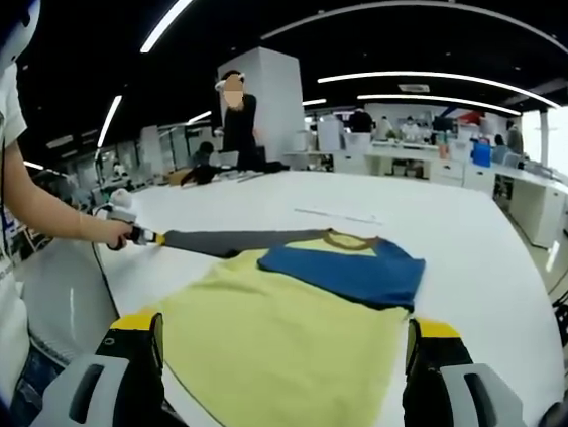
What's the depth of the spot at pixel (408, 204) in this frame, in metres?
0.621 metres
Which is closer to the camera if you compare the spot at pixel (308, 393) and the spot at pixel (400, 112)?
The spot at pixel (308, 393)
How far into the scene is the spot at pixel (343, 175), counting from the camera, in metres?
1.100 metres
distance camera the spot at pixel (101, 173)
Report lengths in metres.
3.534 metres
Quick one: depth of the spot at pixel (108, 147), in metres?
3.587 metres
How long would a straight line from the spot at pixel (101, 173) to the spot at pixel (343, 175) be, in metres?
5.178 metres
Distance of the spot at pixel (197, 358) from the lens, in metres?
0.210 metres
